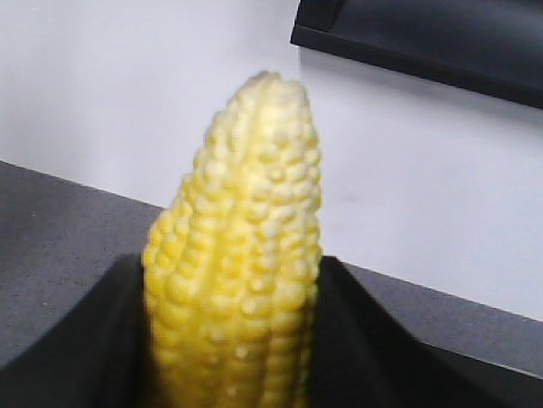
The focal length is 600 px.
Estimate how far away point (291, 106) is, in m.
0.11
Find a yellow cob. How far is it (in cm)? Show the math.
Position in the image: (233, 254)
Edges: (144, 263), (316, 271)
Apparent size = sqrt((316 - 144)**2 + (271 - 263)**2) = 172 px
Real size ~ 3.2 cm
Distance from the camera = focal length * real size / apparent size = 600 * 3.2 / 172 = 11.2 cm
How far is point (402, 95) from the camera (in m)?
0.68
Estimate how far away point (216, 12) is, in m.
0.68
